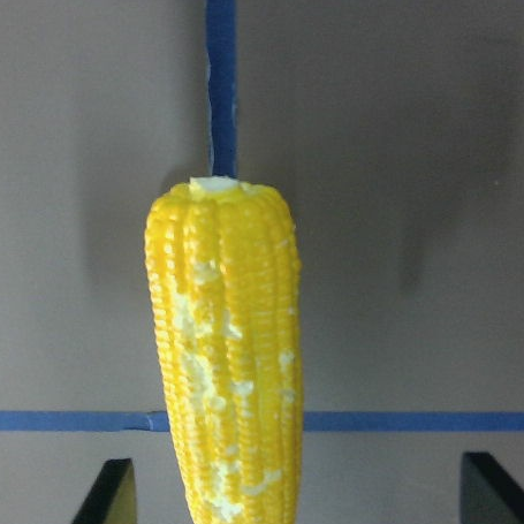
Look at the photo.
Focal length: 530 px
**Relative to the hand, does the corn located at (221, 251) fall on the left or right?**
Hmm, left.

